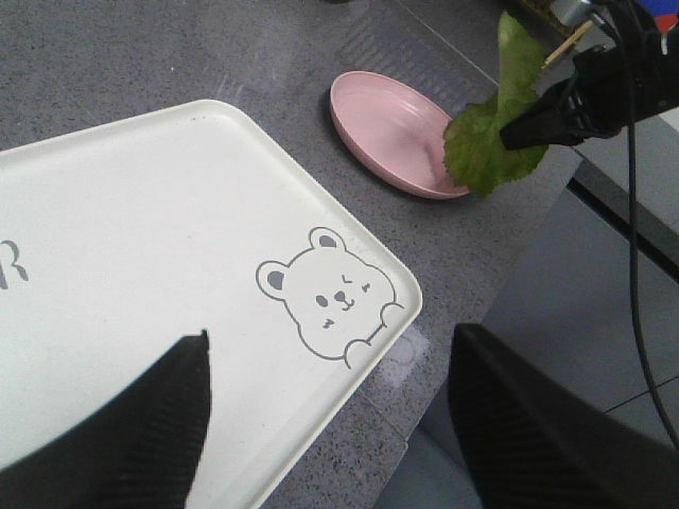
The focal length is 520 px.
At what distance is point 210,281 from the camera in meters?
0.36

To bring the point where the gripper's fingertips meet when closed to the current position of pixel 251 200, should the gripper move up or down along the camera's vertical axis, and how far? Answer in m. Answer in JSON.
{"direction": "up", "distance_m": 0.056}

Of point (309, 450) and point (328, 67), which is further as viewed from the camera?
point (328, 67)

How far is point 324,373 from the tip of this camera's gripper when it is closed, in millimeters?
246

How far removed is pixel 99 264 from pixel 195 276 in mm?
61

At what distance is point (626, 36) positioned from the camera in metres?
0.39

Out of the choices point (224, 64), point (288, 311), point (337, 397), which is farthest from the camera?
point (224, 64)

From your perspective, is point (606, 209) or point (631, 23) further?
point (606, 209)

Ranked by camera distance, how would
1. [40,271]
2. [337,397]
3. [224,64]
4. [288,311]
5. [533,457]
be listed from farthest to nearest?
[224,64], [288,311], [337,397], [40,271], [533,457]

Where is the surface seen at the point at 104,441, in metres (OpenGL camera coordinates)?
(-0.032, -0.030, -0.076)

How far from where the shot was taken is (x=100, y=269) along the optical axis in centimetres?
33.3

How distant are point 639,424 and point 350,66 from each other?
0.88 m

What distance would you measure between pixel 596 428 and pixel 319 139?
0.49m

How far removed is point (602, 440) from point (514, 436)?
0.02m

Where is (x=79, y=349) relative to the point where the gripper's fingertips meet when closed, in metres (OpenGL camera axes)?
(-0.138, -0.035, -0.175)

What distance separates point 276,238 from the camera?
41.9cm

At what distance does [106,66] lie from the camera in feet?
1.54

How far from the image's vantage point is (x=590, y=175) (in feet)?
2.86

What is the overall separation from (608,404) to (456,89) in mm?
701

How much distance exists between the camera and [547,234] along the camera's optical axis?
95.7 centimetres

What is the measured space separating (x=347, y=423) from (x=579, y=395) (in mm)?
895

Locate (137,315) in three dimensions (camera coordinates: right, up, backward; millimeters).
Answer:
(-116, -51, -324)

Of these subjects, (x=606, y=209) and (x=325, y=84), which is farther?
(x=606, y=209)

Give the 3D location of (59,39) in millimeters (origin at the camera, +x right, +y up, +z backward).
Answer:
(-234, 170, -465)

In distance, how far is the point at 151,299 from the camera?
1.100 feet

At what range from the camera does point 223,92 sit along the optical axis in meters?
0.52

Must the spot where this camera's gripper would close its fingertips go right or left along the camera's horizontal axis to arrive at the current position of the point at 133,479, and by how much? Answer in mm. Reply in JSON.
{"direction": "left", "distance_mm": 27}
